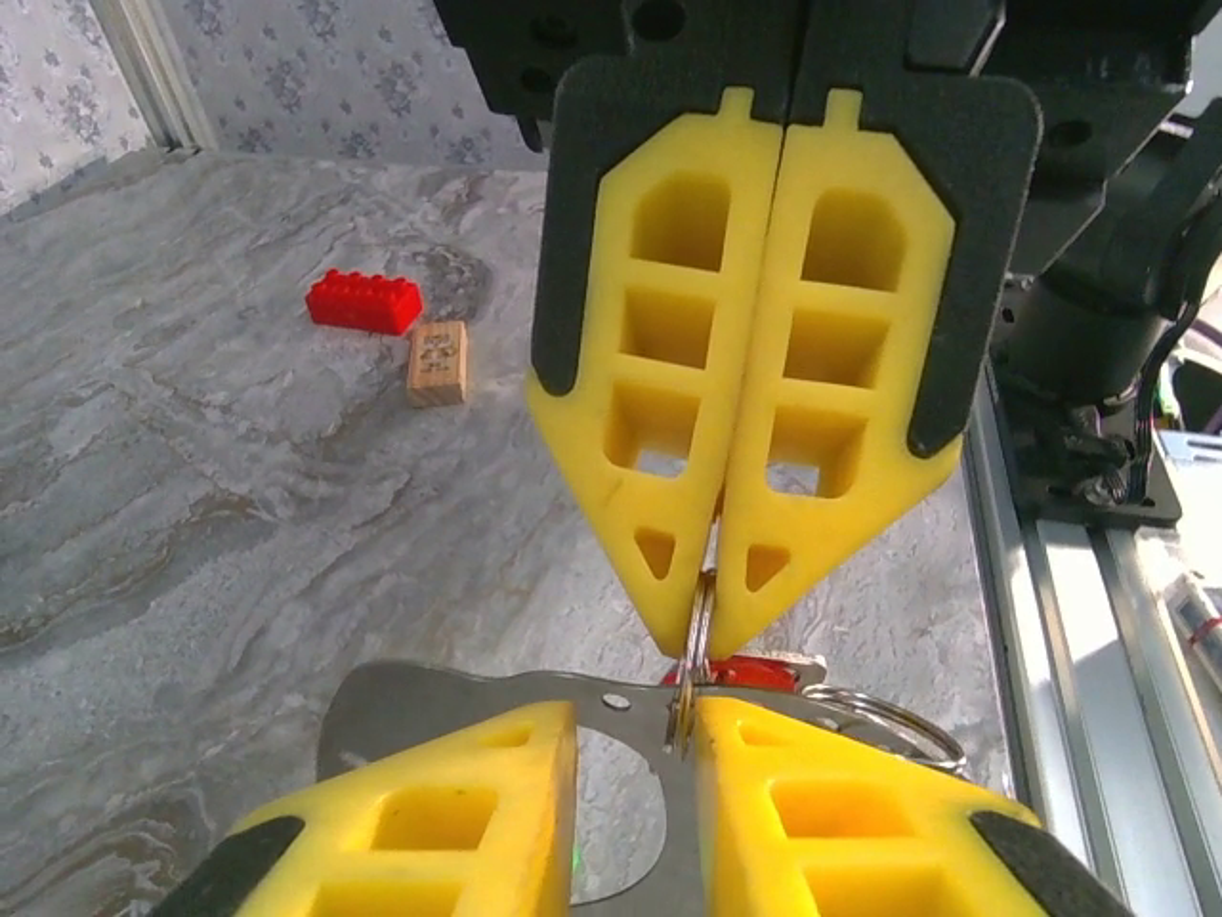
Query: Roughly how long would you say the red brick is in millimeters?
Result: 72
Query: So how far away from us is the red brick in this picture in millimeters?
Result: 457
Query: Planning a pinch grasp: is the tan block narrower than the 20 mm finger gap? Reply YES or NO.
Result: NO
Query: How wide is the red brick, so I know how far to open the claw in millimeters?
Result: 35
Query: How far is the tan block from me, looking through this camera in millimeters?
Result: 420
